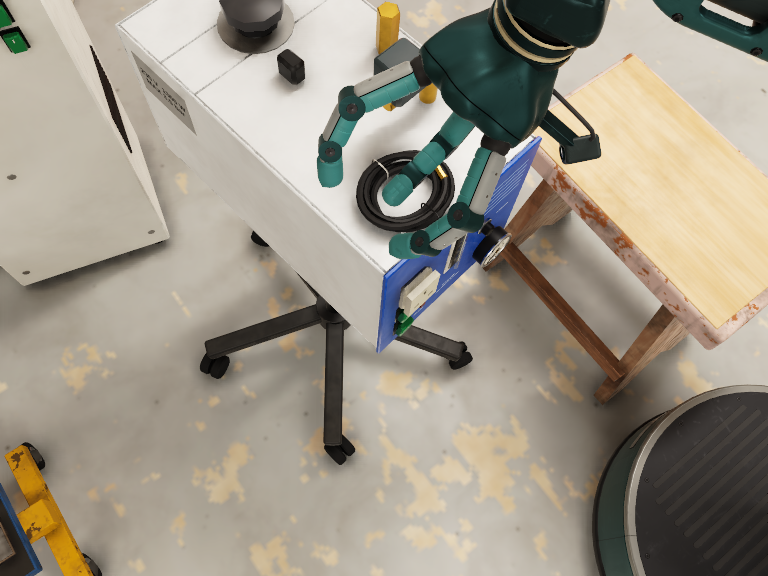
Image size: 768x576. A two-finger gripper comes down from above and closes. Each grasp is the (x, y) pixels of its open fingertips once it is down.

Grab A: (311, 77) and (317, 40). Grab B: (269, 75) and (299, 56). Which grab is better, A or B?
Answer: B

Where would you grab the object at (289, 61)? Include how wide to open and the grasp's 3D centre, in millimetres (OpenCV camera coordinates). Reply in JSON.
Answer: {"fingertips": [[277, 83], [306, 62]], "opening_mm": 42, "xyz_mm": [-103, -240, 788]}

